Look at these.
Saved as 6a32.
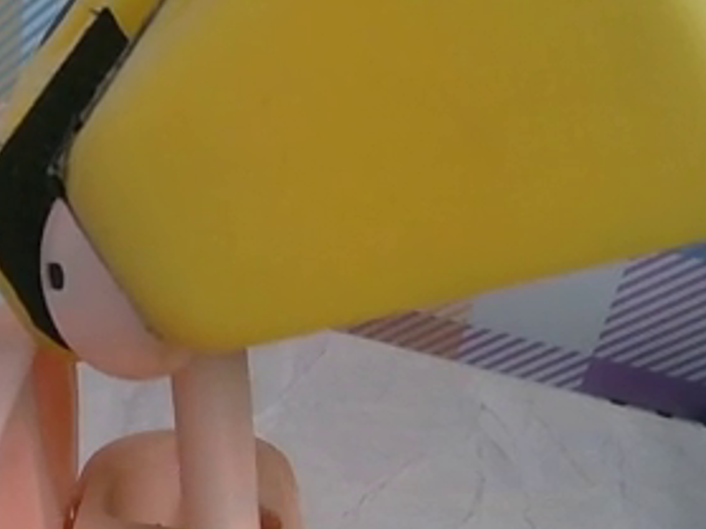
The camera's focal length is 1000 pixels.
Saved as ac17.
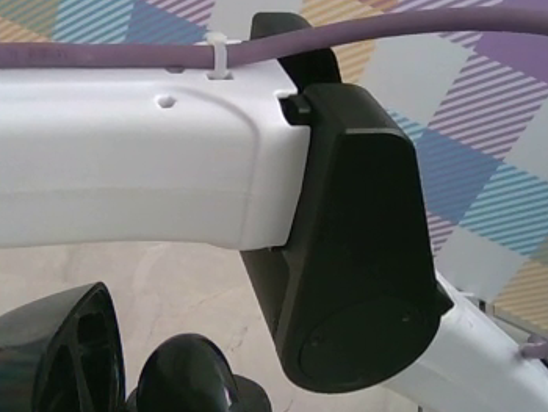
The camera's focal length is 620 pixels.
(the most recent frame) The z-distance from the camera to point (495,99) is 670 millimeters.
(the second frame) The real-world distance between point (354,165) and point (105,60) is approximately 82 millimeters.
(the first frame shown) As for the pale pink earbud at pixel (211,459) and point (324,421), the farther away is point (324,421).
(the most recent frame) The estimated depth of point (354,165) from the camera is 180 millimeters.
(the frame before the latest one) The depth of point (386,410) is 602 millimeters.
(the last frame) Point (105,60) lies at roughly 189 millimeters from the camera.
